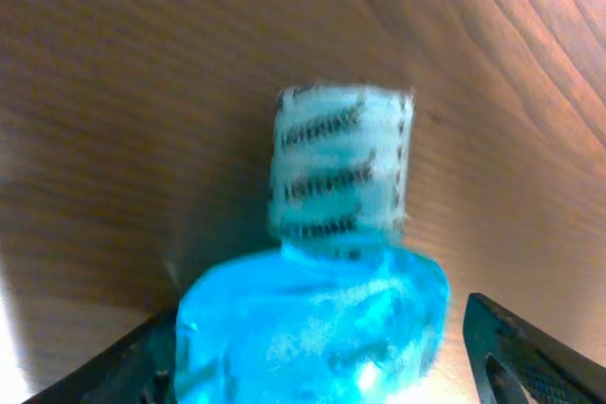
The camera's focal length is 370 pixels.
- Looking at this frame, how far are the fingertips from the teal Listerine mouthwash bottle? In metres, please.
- 0.017 m
